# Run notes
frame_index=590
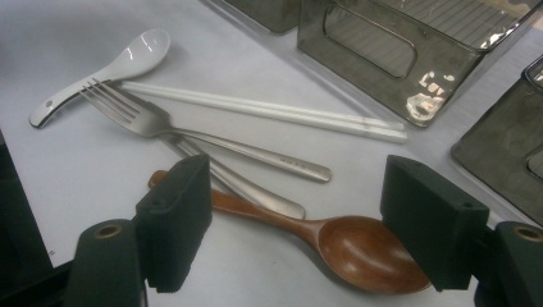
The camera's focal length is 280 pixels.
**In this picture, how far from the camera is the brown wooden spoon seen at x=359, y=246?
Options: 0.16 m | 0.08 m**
0.16 m

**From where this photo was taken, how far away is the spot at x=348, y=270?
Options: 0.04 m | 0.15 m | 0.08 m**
0.15 m

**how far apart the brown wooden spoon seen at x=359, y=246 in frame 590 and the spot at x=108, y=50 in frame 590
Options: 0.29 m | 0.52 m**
0.29 m

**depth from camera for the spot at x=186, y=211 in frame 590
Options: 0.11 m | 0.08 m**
0.08 m

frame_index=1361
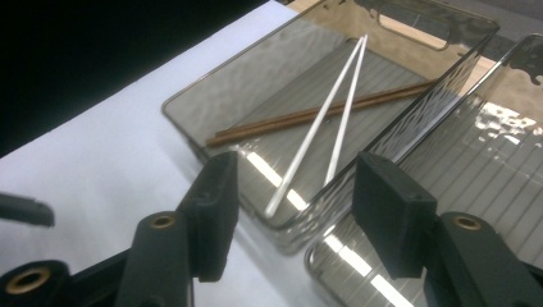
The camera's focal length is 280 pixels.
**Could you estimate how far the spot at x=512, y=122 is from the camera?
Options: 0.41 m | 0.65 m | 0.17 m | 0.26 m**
0.26 m

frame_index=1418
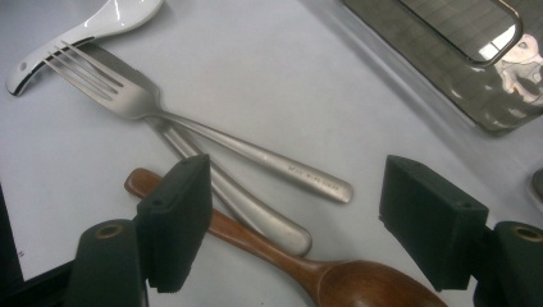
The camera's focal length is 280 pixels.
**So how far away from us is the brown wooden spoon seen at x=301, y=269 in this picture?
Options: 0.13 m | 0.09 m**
0.13 m

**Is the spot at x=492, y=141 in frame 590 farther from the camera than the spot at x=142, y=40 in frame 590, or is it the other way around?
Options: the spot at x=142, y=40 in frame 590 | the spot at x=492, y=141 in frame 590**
the spot at x=142, y=40 in frame 590

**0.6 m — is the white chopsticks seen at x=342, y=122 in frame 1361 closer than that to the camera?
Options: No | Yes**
Yes

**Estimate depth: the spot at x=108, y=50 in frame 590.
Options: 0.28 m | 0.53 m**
0.28 m

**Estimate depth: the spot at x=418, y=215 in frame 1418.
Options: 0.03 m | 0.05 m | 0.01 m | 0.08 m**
0.08 m

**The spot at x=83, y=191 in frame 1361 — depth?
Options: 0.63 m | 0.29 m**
0.29 m

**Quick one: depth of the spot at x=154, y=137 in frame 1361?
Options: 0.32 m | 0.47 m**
0.32 m

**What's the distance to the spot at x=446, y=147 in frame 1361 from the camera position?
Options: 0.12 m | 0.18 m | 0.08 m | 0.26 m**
0.26 m

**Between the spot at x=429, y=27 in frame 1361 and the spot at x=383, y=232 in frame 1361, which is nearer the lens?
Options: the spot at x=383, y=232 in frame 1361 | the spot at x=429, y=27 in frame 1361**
the spot at x=383, y=232 in frame 1361

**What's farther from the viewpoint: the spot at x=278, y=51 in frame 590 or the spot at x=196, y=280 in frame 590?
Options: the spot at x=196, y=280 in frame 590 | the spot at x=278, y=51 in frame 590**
the spot at x=278, y=51 in frame 590

